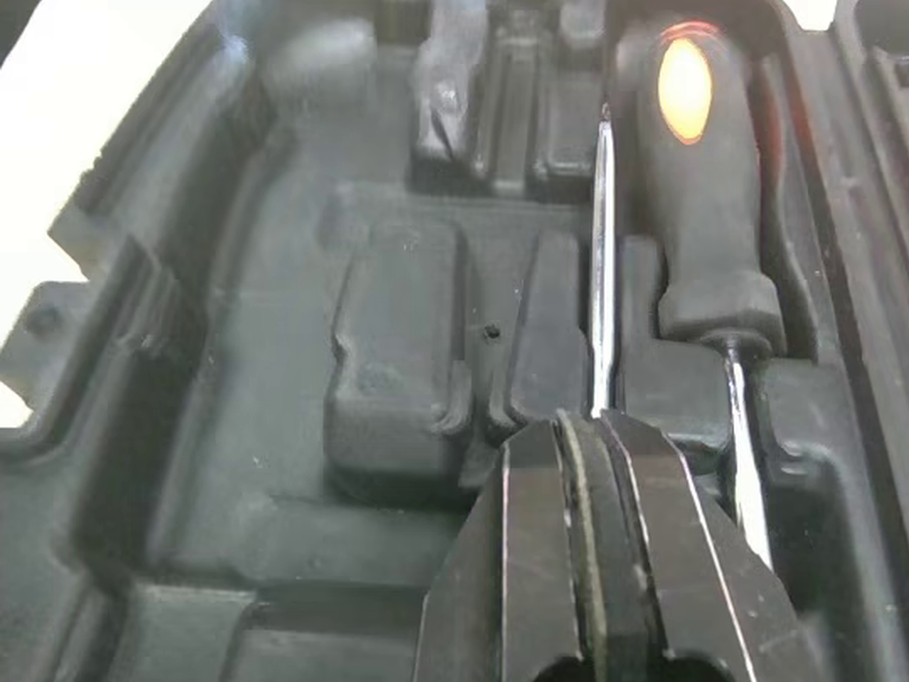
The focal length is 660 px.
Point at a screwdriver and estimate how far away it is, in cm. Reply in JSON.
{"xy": [694, 115], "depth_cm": 14.0}
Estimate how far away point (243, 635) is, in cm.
9.0
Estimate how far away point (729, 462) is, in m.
0.107
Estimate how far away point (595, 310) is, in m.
0.119
